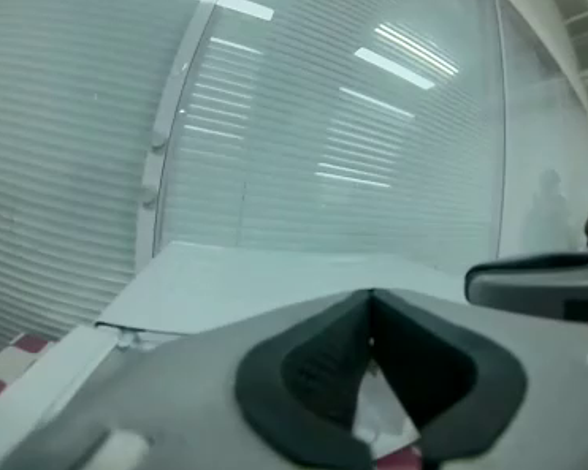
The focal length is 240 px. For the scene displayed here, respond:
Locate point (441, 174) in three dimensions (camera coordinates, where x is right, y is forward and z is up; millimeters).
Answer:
(474, 659, 181)

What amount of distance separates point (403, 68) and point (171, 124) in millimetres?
648

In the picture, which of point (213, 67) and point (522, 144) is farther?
point (522, 144)

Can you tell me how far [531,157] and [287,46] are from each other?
135.4 centimetres

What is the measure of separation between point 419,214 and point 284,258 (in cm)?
43.0

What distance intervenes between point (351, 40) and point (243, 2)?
11.92 inches

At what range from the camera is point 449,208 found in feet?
2.27

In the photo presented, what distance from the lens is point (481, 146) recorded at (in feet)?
2.27

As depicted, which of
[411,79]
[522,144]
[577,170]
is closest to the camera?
[411,79]

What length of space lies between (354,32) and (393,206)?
0.52 meters

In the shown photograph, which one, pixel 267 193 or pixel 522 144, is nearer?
pixel 267 193

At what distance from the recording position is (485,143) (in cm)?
69.9

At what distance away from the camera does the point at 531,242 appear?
940 mm

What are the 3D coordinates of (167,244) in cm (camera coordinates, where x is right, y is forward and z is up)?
(-25.5, 48.7, -2.6)

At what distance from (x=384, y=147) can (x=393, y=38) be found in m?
0.37

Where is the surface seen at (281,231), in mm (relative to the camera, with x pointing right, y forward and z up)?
(-29, 557, 7)

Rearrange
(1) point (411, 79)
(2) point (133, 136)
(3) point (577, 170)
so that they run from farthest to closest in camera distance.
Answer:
(3) point (577, 170) → (1) point (411, 79) → (2) point (133, 136)

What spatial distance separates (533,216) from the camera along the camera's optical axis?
908mm

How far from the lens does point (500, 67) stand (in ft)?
2.16

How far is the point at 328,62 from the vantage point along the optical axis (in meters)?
0.50

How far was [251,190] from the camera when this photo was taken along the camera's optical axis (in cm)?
52.1

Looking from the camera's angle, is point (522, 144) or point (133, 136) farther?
point (522, 144)

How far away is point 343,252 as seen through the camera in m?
0.61
